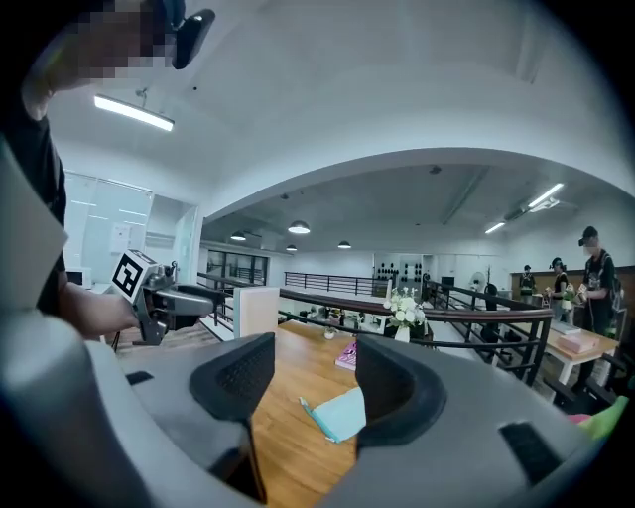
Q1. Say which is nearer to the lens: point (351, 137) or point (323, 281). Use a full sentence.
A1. In the depth comparison of point (351, 137) and point (323, 281), the closer one is point (351, 137).

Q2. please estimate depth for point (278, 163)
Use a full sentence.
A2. From the lens, point (278, 163) is about 1.56 m away.

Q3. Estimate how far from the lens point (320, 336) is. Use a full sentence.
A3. The distance from the camera to point (320, 336) is 0.93 m.

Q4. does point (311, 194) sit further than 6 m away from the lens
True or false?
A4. false

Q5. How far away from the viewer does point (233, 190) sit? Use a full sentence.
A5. From the look of it, point (233, 190) is 2.04 m from the camera.

